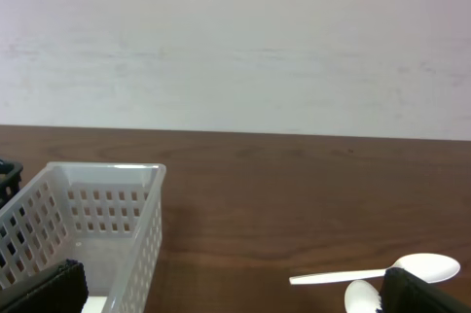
After trading the spots of the white handle near (332, 277) and the spoon near (435, 267), which way would the spoon near (435, 267) have moved in the picture, left or right? Answer: left
To slide the white handle near (332, 277) toward the spoon near (435, 267), which way do I push it, left or right, from the camera's view? Answer: right
